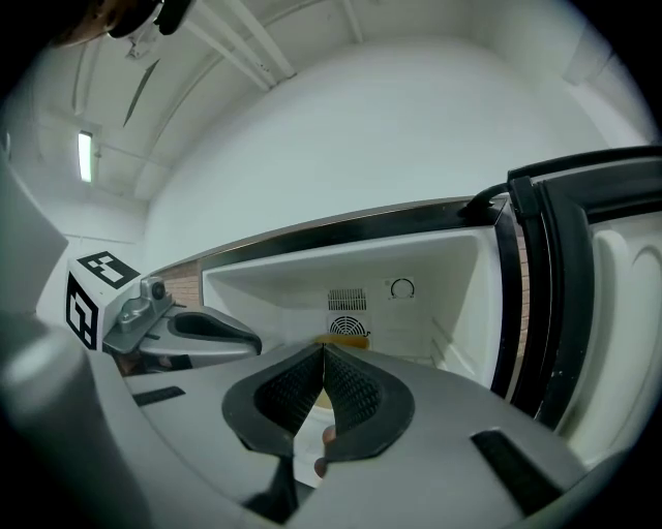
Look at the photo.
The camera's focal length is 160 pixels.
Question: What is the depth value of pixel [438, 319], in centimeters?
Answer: 22.0 centimeters, roughly.

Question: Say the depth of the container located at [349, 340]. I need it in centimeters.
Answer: Looks like 32.8 centimeters.

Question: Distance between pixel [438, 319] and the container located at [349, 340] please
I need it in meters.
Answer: 0.190 meters or so.

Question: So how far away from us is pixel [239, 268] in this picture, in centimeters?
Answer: The camera is 18.7 centimeters from pixel [239, 268].

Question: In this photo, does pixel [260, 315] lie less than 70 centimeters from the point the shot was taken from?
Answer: yes

